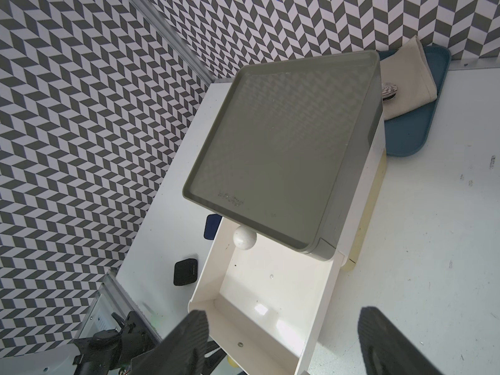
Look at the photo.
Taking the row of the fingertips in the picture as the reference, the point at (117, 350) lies below it.
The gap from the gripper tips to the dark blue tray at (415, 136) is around 40.2 cm.
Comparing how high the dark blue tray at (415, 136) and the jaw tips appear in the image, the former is higher.
